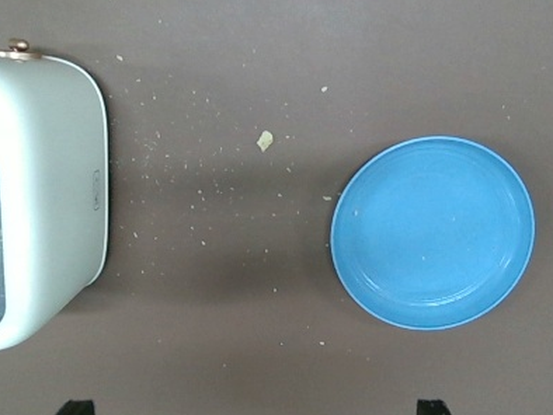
In a left-right mirrored copy of this photo, which side shows the blue plate located at (432,233), right or left? Left.
If an object at the centre and the white toaster located at (23,208) were listed from right to left, would the white toaster located at (23,208) be listed after or before the centre object? After.
Poking the white toaster located at (23,208) so it moves toward the image's vertical centre line: right or left side? Left.
